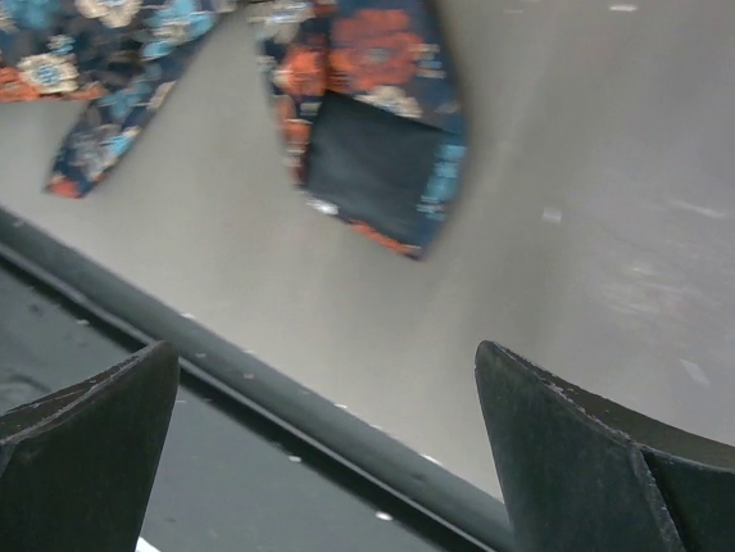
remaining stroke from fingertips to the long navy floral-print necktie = 10.8 cm.
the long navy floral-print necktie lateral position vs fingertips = Right: 1.0 cm.
